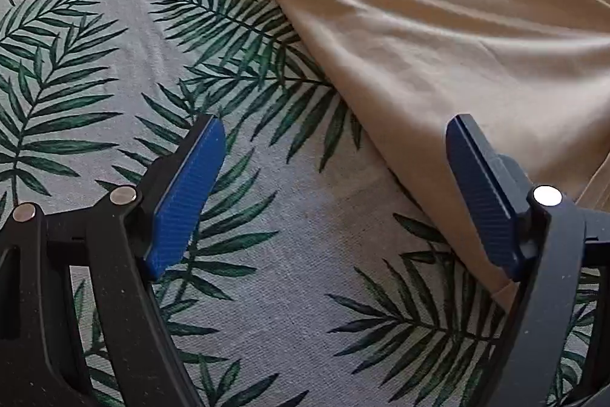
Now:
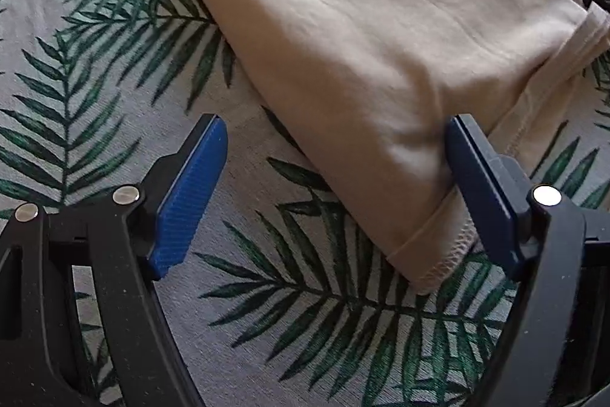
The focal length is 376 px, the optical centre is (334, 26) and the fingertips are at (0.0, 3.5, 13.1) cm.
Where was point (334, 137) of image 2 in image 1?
[438, 191]
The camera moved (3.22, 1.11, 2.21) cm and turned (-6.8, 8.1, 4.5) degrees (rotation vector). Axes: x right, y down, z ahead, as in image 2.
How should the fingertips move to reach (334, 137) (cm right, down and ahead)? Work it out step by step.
Match in image 1: (438, 191)
Lens distortion: too large to triangulate
Depth by eye ≈ 11.7 cm
Right of the camera = (x - centre x) * depth / focal length = (334 - 334) * 11.7 / 376 = 0.0 cm
Down from the camera = (y - centre y) * depth / focal length = (137 - 26) * 11.7 / 376 = 3.5 cm
Offset = (right, down, depth) - fingertips = (0.0, 3.5, 11.7) - (0.0, 3.5, 13.1) = (0.0, 0.0, -1.4) cm
Between the fingers? yes
